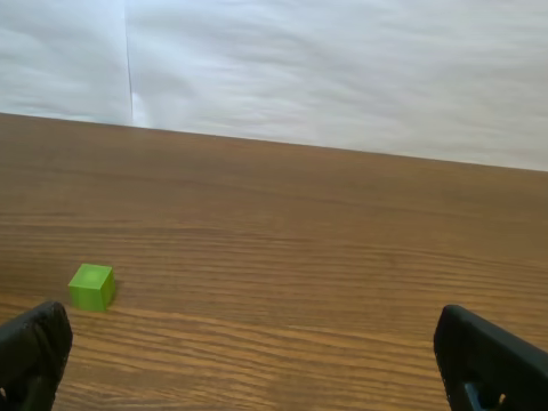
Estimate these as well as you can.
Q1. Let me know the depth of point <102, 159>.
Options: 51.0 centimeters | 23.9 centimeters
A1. 51.0 centimeters

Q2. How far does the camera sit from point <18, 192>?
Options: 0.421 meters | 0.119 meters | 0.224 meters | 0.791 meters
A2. 0.421 meters

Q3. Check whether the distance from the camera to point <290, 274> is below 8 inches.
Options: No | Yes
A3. No

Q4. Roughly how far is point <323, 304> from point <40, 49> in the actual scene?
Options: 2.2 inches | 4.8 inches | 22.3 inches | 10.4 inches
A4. 22.3 inches

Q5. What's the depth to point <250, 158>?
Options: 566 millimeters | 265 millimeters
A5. 566 millimeters

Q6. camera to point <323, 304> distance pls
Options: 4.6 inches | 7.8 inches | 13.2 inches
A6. 13.2 inches

